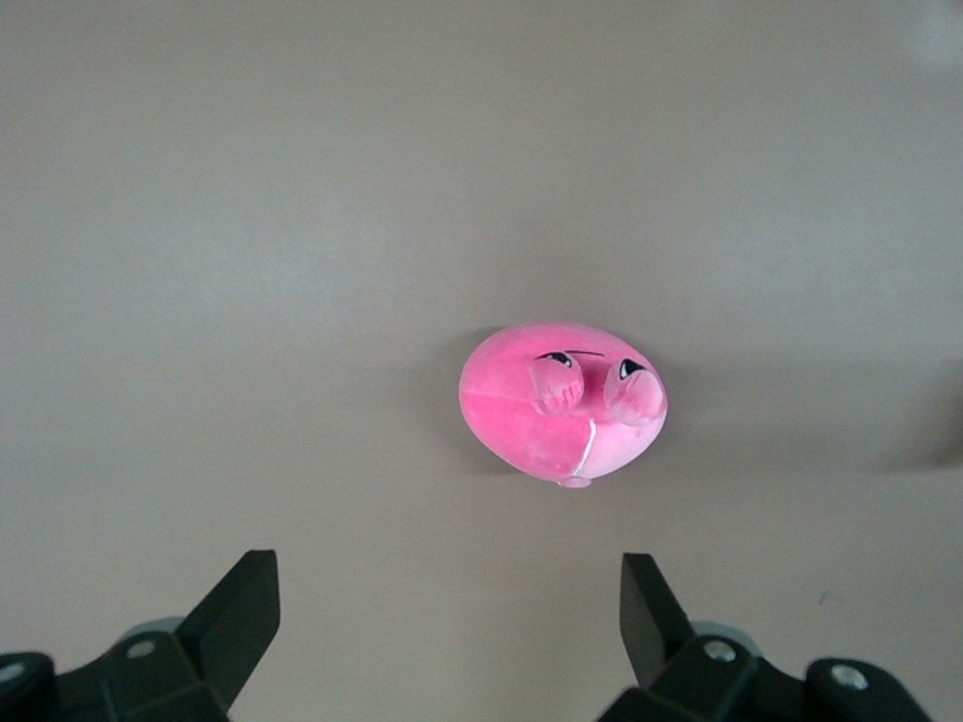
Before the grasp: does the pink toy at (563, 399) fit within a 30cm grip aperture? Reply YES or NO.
YES

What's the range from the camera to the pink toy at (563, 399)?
44.1cm

